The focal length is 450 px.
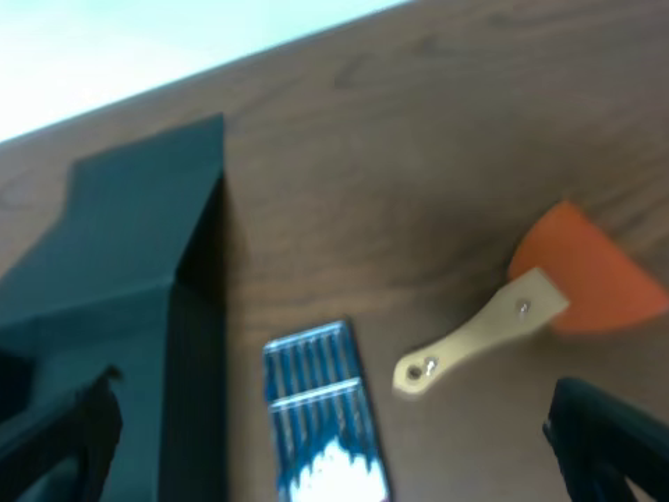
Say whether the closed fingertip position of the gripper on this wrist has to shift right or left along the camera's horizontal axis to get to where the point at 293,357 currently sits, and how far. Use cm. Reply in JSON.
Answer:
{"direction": "left", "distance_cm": 3.1}

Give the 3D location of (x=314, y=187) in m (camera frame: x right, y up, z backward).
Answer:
(-0.019, 0.059, -0.420)

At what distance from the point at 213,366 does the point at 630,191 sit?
1.126 feet

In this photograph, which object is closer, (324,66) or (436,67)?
(436,67)

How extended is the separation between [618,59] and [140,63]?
497 millimetres

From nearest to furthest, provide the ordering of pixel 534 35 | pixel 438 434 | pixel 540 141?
pixel 438 434
pixel 540 141
pixel 534 35

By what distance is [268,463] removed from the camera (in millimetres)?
323

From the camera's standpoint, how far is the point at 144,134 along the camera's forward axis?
1.709 ft

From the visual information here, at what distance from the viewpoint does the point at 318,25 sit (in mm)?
510

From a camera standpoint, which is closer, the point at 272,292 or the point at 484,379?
the point at 484,379

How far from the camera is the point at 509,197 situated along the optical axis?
0.364m

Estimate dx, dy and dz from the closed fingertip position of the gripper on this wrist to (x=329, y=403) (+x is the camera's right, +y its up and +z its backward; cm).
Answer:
(-0.3, -7.7, -23.4)

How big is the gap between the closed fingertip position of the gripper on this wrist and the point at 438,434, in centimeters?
23.6

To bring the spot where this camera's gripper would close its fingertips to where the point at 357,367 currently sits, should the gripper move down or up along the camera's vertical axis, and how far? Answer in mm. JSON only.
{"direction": "down", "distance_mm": 52}

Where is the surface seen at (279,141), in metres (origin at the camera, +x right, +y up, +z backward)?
(-0.056, 0.111, -0.458)

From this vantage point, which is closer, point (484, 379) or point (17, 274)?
point (484, 379)

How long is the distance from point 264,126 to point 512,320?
1.014ft

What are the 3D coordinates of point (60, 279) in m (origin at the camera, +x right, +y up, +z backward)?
(-0.228, -0.024, -0.372)

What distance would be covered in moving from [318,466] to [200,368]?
0.358 ft

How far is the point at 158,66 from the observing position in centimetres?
53.2

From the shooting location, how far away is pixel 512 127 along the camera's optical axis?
39.1cm

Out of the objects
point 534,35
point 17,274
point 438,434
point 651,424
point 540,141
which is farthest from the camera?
point 534,35

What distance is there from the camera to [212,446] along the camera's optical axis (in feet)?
1.034

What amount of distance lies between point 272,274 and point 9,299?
0.216 m

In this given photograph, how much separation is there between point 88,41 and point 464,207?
445mm

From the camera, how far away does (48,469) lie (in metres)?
0.074

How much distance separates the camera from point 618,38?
0.402 meters
